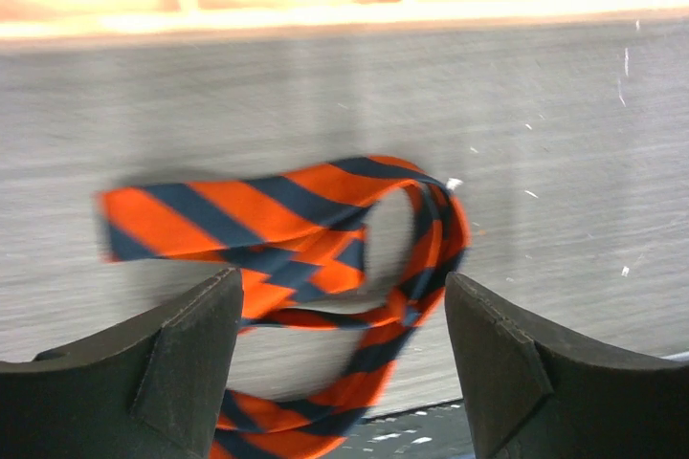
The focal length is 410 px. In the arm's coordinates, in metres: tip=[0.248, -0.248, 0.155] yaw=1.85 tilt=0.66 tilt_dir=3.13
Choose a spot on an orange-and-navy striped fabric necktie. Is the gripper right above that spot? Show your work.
Orange-and-navy striped fabric necktie: pixel (277, 225)
Going straight down, the gripper lands at: (305, 216)
Gap right in the picture ≈ -0.018 m
Gap up in the picture ≈ -0.004 m
Picture right, in the arm's axes = (cos(yaw), sin(yaw)) = (cos(1.85), sin(1.85)) = (-0.276, 0.961)
Picture up, in the arm's axes = (-sin(yaw), cos(yaw)) = (-0.961, -0.276)
Move = gap right × picture right + gap up × picture up = -0.018 × (-0.276, 0.961) + (-0.004) × (-0.961, -0.276) = (0.009, -0.016) m
New position = tip + move = (0.248, -0.248) + (0.009, -0.016) = (0.257, -0.264) m
Length of the move = √(0.009² + (-0.016)²) = 0.018 m
Lined up (within 0.02 m)? 0.018 < 0.02, so yes
